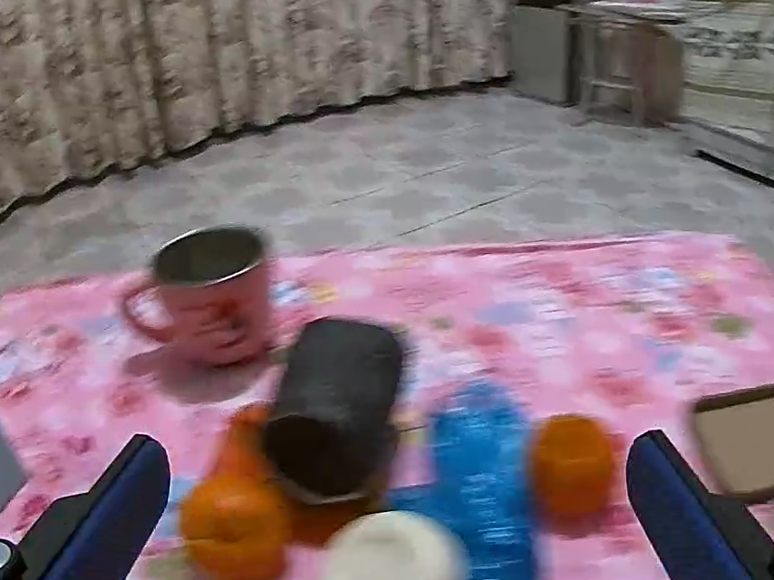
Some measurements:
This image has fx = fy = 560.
[request] If a scanner read the photo column by column starting from the left, which would it reach first: the pink mug @ (208, 296) or the blue crinkly wrapper @ (485, 505)?
[reply] the pink mug
[request] Which direction would be a mistaken instruction for sliding from the dark cylinder @ (335, 419) over to the blue crinkly wrapper @ (485, 505) in this image, right or left?
[reply] left
[request] Trimming the picture strip by strip from its top, does the blue crinkly wrapper @ (485, 505) survive longer than the pink mug @ (208, 296)?
[reply] yes
[request] If objects in the photo were listed from top to bottom, which of the blue crinkly wrapper @ (485, 505) or the pink mug @ (208, 296) would come earlier?
[reply] the pink mug
[request] If the dark cylinder @ (335, 419) tows the pink mug @ (208, 296) behind it, which way is the pair heading in the image, left or right?
[reply] right
